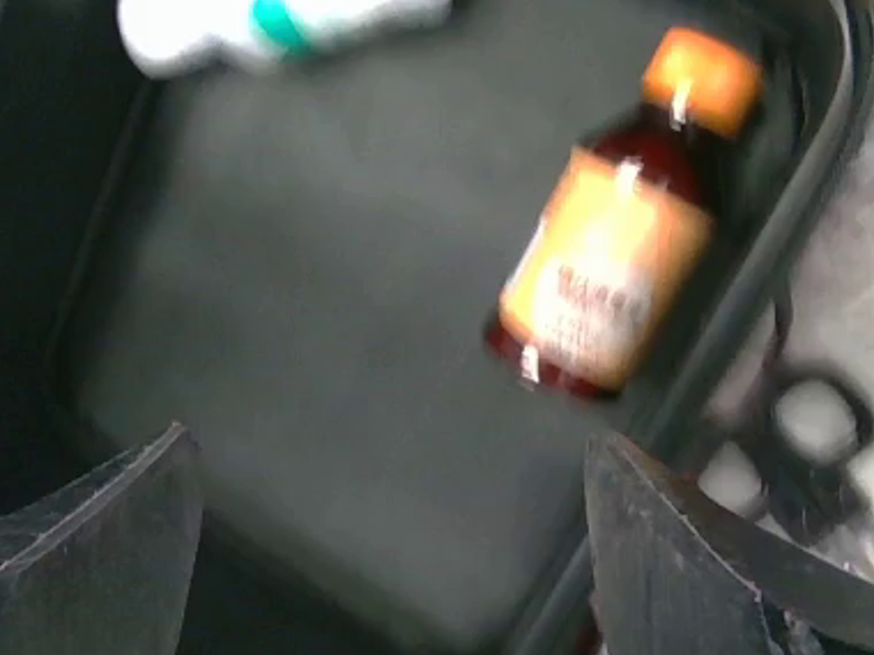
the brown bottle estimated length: 10.1 cm
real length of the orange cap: 3.0 cm
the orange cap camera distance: 23.5 cm
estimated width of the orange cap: 2.0 cm
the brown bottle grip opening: 4.3 cm
